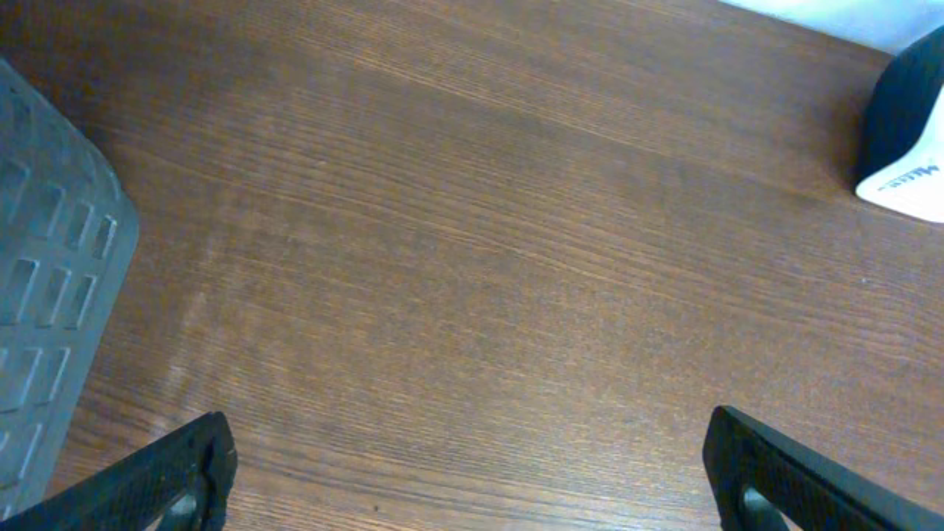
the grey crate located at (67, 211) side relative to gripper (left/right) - Left
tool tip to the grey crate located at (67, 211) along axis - 131 mm
